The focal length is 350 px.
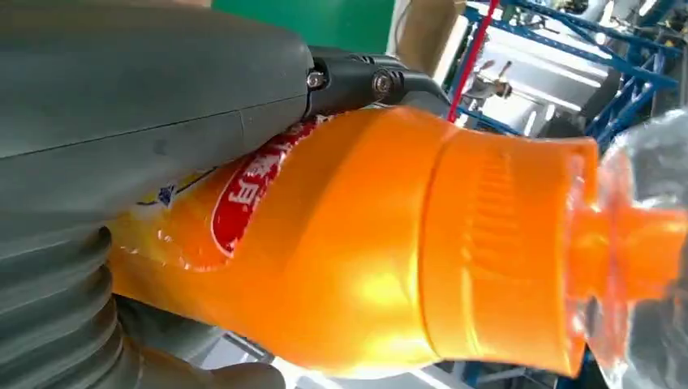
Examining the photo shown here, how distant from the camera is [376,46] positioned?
81.0cm
